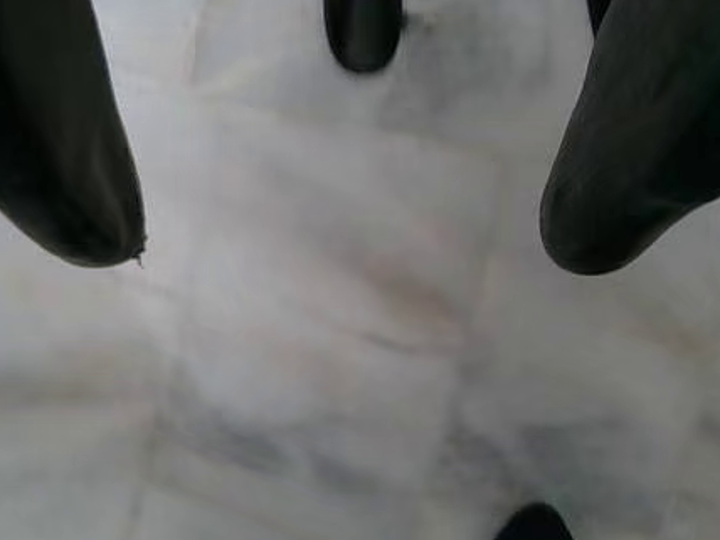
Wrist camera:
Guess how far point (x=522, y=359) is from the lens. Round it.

0.67 meters

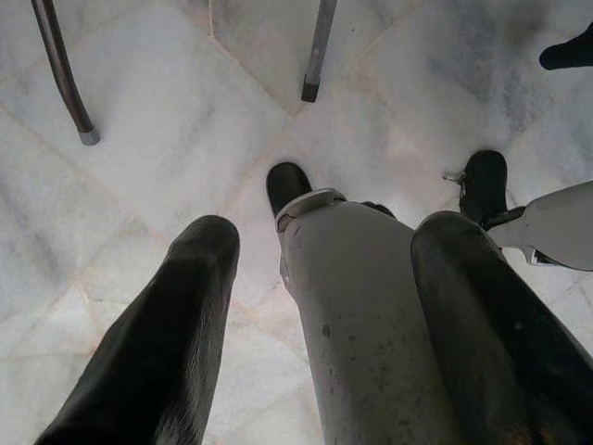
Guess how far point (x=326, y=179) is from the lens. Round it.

0.58 meters

